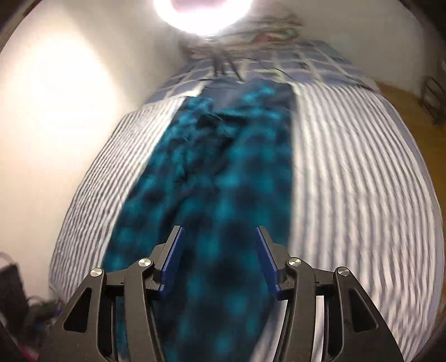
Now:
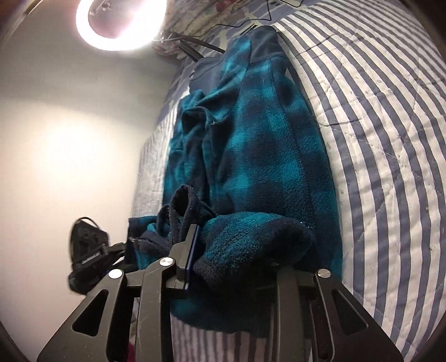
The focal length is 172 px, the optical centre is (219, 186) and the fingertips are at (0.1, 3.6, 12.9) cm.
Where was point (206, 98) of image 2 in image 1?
[223, 113]
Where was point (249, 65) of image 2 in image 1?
[265, 108]
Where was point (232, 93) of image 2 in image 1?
[244, 120]
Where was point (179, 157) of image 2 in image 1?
[181, 143]
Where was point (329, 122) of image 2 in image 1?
[300, 167]
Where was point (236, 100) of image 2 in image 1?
[246, 127]
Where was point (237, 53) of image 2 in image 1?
[260, 93]
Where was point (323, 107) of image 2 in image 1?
[299, 157]
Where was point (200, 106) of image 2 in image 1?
[219, 117]
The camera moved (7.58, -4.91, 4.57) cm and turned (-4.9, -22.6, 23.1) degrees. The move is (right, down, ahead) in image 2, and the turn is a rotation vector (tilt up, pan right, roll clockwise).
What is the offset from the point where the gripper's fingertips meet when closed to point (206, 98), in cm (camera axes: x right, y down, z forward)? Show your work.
In image 1: (223, 113)
Lens distortion: small
Corrected for the turn = (223, 113) rotated by (4.9, 22.6, -23.1) degrees = (258, 81)
Parallax in x = 258 − 206 = 52 px
Pixels from centre = 258 − 219 = 39 px
Depth = (focal length × move right − pixels from centre × move ahead) / parallax = (172 × 7.58 − 39 × 4.57) / 52 = (1303.76 − 178.23) / 52 = 1125.53 / 52 = 21.6 cm
Right of the camera ≈ -1.8 cm
Down from the camera ≈ -12.3 cm
Offset = (right, down, depth) − fingertips = (-1.8, -12.3, 21.6) − (0.1, 3.6, 12.9) = (-1.9, -15.9, 8.7) cm
Between the fingers? no
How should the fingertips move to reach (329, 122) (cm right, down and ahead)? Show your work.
In image 1: (300, 167)
Lens distortion: too large to triangulate
Depth by eye ≈ 11.9 cm
Right of the camera ≈ 9.6 cm
Down from the camera ≈ -5.6 cm
Offset = (right, down, depth) − fingertips = (9.6, -5.6, 11.9) − (0.1, 3.6, 12.9) = (9.5, -9.2, -1.0) cm
Between the fingers? no
